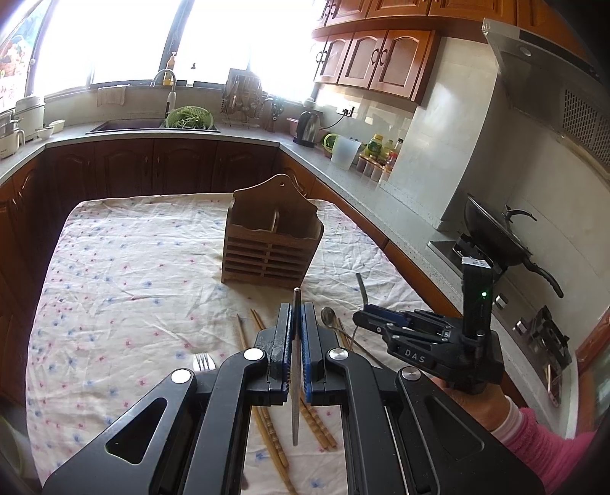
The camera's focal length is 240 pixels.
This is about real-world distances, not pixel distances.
dist point <378, 237> to point <254, 283> = 487 mm.
estimated depth of point <475, 381> = 140 mm.
estimated depth of point <254, 283> = 410 mm.
sensor-to-point <378, 237> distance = 738 mm.
point <222, 77> range from camera = 1427 mm.
point <259, 90>-point <434, 348> closer to camera = Point <434, 348>.
distance from camera to point <238, 240> = 351 mm.
